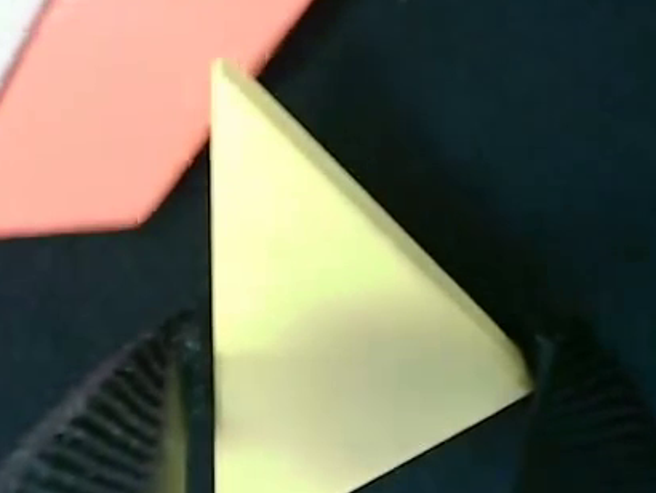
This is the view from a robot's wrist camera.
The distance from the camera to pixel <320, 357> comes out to 4 inches.
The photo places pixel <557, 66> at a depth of 4 inches.
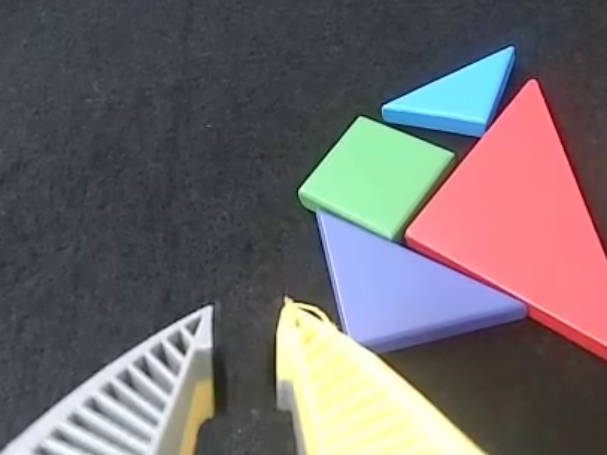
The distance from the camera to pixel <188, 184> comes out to 9 inches.
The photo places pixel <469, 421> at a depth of 7 inches.
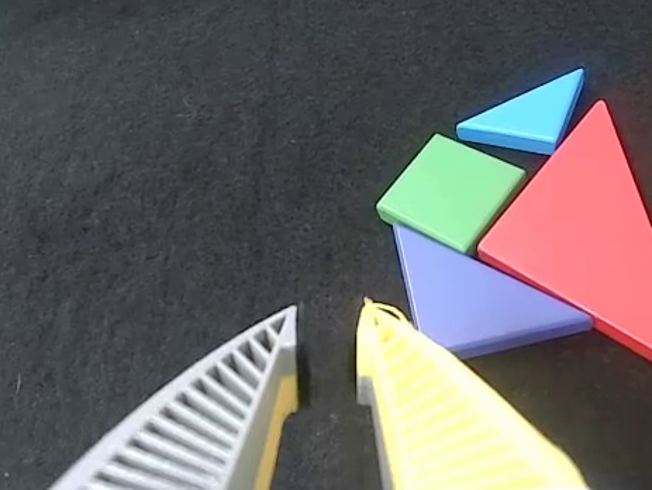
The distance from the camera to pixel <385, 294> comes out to 8 inches.
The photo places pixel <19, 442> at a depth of 9 inches.
